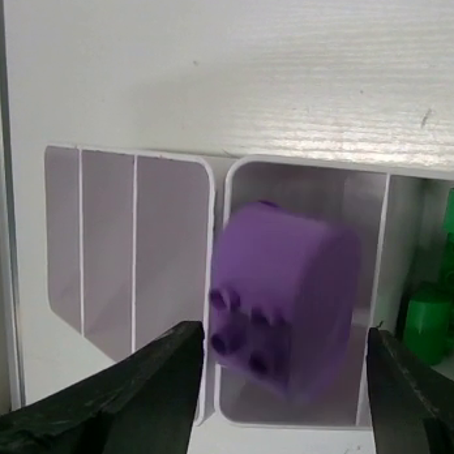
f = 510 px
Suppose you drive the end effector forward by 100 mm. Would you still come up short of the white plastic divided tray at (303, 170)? nope
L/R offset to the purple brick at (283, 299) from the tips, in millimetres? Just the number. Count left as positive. -1
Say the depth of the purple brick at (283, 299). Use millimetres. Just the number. 135
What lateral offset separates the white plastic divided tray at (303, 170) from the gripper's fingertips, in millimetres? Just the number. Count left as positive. -6
